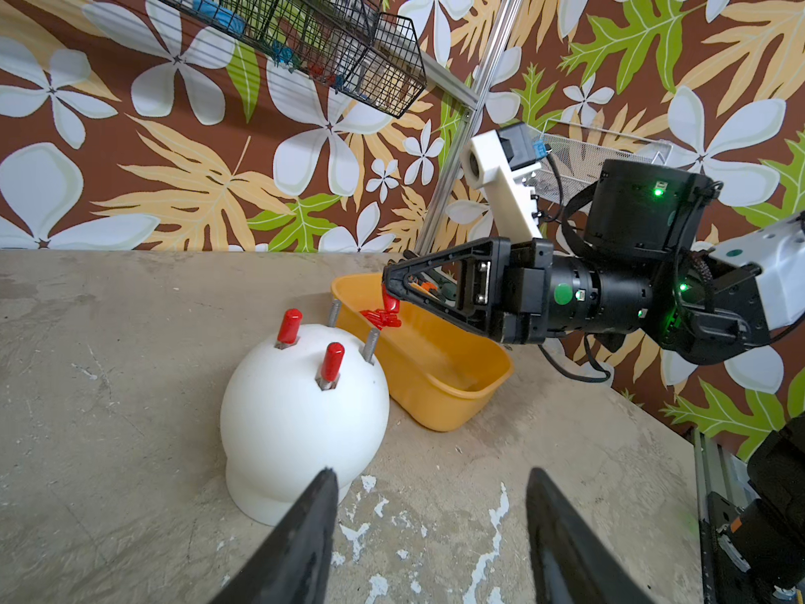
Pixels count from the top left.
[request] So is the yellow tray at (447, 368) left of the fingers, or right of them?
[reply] Right
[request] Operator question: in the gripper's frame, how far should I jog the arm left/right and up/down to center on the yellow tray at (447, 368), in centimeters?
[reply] 1.7 centimeters to the right and 22.1 centimeters down
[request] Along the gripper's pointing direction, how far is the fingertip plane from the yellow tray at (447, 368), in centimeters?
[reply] Approximately 33.4 centimeters
